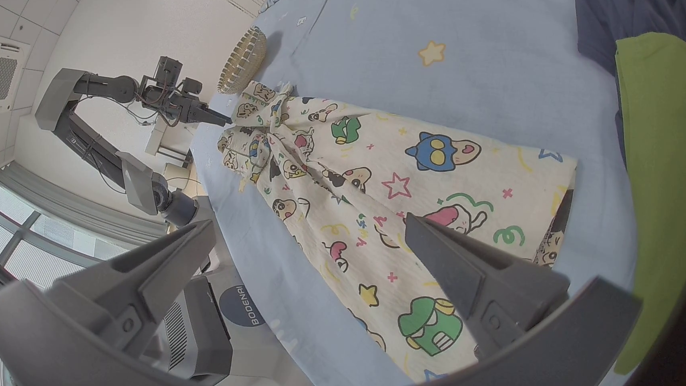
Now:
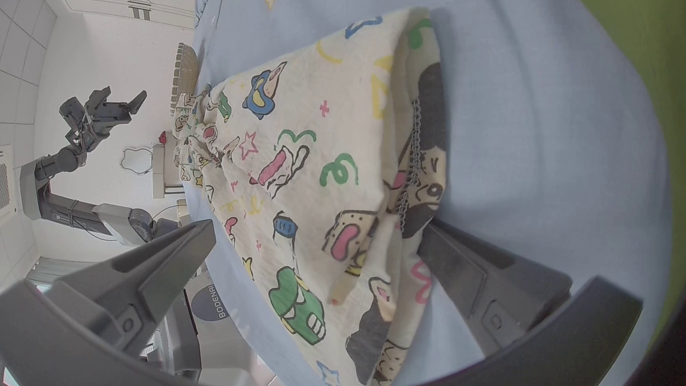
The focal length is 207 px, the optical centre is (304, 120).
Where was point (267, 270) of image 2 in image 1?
[402, 298]
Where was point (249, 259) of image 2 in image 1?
[373, 287]
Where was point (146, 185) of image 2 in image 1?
[142, 137]
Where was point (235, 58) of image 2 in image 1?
[356, 83]
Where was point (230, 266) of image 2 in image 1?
[281, 275]
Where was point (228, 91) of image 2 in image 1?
[369, 122]
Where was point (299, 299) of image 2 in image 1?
[431, 321]
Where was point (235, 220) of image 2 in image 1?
[343, 245]
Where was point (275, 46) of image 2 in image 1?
[436, 107]
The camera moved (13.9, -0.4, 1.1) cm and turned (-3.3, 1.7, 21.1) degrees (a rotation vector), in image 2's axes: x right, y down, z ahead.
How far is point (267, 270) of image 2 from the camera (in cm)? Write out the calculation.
Same point in image 1: (402, 298)
Lens distortion: too large to triangulate
Depth ≈ 11.9 cm
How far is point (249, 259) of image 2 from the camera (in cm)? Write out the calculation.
Same point in image 1: (373, 287)
Lens distortion: too large to triangulate
Depth ≈ 13.7 cm
